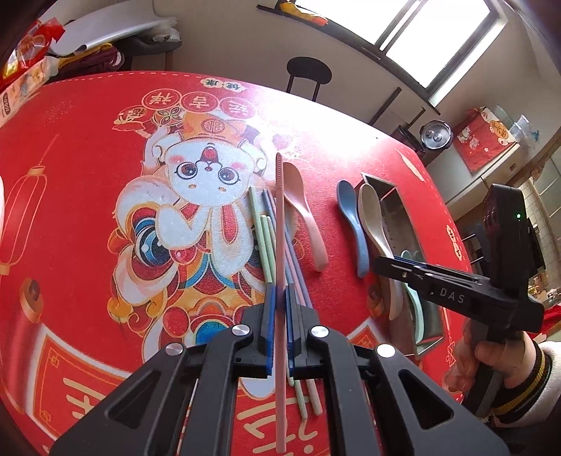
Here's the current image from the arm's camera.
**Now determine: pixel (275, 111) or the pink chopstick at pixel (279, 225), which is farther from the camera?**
Pixel (275, 111)

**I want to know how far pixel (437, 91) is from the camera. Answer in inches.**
44.2 inches

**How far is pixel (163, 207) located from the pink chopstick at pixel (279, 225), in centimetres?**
13.9 centimetres

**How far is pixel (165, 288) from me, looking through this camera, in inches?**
6.8 inches

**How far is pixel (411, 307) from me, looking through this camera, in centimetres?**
26.8 centimetres

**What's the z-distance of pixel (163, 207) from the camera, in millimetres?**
208 millimetres

